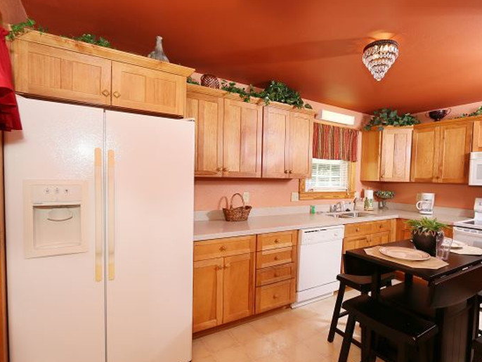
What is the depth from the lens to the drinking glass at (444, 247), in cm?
169.2
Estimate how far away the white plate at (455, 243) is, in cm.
198.9
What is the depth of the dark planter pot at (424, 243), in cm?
177.1
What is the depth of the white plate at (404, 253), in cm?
169.6
